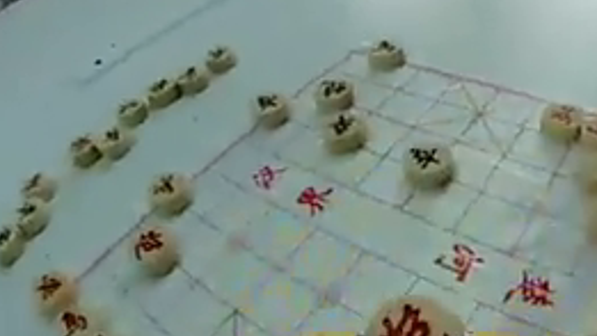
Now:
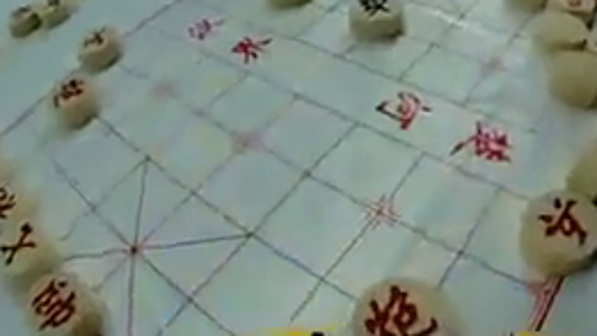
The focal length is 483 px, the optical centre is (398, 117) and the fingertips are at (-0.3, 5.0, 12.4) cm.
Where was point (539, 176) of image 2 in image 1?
[578, 320]
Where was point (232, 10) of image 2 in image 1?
[291, 155]
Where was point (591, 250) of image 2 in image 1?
out of view
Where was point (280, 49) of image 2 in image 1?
[342, 200]
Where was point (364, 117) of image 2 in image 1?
[425, 271]
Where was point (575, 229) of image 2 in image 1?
out of view
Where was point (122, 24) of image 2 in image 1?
[188, 168]
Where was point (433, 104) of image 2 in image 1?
[485, 254]
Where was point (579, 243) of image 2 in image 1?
out of view
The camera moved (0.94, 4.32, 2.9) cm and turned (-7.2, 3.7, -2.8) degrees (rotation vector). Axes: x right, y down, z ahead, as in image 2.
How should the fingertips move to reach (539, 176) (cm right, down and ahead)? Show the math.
In image 1: (578, 320)
Lens distortion: too large to triangulate
Depth by eye ≈ 16.8 cm
Right of the camera ≈ 5.1 cm
Down from the camera ≈ 2.1 cm
Offset = (right, down, depth) - fingertips = (5.1, 2.1, 16.8) - (-0.3, 5.0, 12.4) = (5.4, -2.9, 4.4) cm
Between the fingers? no
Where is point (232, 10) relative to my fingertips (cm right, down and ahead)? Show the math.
In image 1: (291, 155)
Lens distortion: too large to triangulate
Depth by eye ≈ 25.1 cm
Right of the camera ≈ -9.2 cm
Down from the camera ≈ -5.9 cm
Offset = (right, down, depth) - fingertips = (-9.2, -5.9, 25.1) - (-0.3, 5.0, 12.4) = (-8.9, -10.9, 12.7) cm
Between the fingers? no
